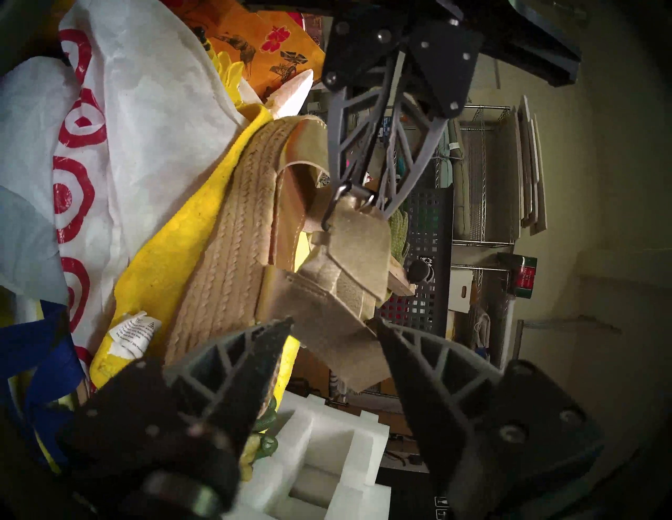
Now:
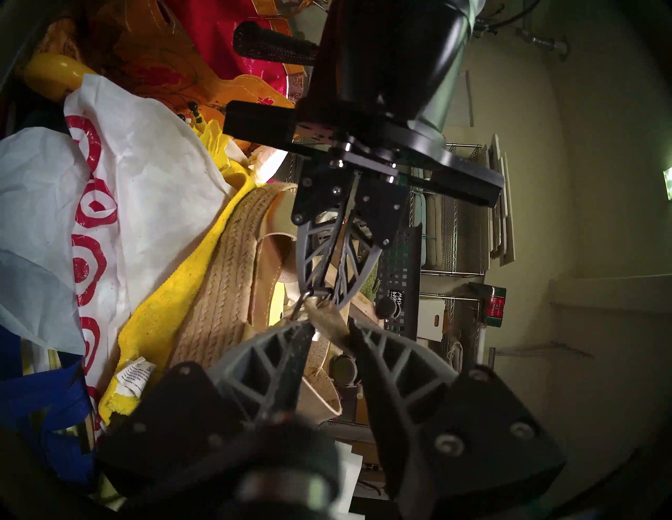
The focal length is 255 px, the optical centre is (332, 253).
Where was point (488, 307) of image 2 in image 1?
[517, 277]
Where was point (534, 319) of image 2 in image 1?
[564, 291]
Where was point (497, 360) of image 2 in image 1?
[524, 333]
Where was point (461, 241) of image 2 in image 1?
[490, 209]
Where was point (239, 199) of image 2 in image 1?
[253, 130]
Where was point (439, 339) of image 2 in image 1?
[466, 310]
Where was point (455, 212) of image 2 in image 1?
[483, 178]
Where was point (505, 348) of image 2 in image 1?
[533, 320]
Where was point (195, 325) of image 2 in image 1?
[206, 272]
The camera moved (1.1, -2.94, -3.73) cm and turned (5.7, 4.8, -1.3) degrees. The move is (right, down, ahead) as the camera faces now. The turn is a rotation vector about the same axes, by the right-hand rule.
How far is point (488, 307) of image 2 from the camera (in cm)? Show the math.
Match in image 1: (517, 277)
Lens distortion: too large to triangulate
Depth ≈ 194.7 cm
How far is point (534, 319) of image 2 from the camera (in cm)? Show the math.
Match in image 1: (564, 291)
Lens distortion: too large to triangulate
Depth ≈ 226.9 cm
